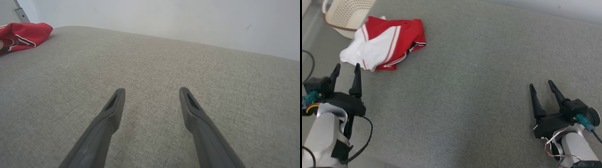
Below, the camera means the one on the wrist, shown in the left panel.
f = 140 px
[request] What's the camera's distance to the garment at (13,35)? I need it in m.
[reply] About 0.280 metres
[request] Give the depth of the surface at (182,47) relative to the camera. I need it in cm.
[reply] About 25.0 centimetres
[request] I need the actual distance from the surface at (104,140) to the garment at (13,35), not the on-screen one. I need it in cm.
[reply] About 35.5 centimetres
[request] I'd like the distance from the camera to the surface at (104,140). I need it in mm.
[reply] About 71 millimetres
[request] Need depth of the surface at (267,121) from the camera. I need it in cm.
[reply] About 10.9 centimetres
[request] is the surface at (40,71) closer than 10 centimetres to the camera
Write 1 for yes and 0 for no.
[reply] 0
